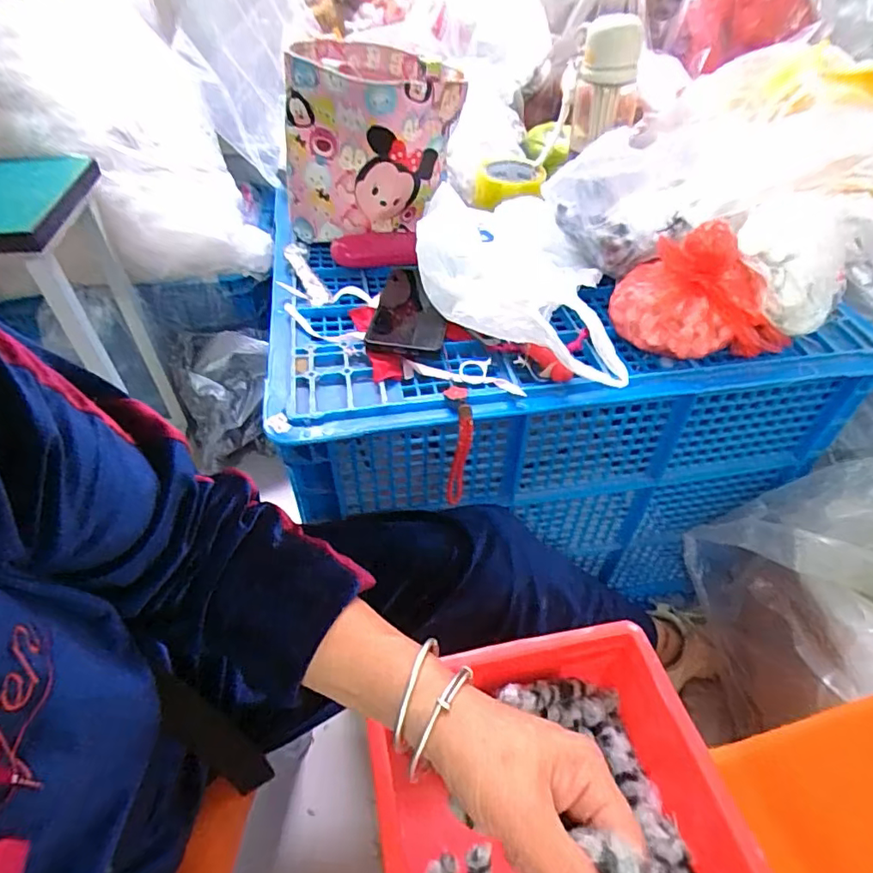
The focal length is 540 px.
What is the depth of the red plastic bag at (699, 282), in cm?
55.1
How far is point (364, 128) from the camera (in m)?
0.61
